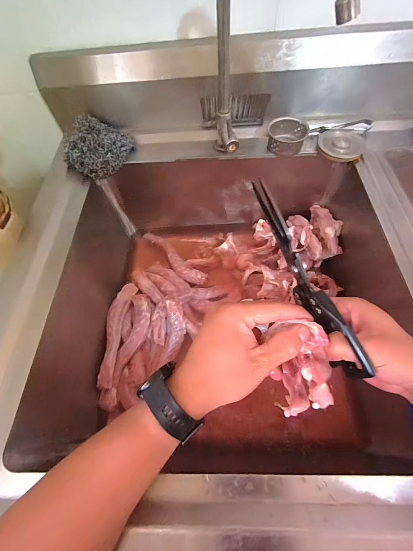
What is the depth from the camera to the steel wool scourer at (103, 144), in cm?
48.7
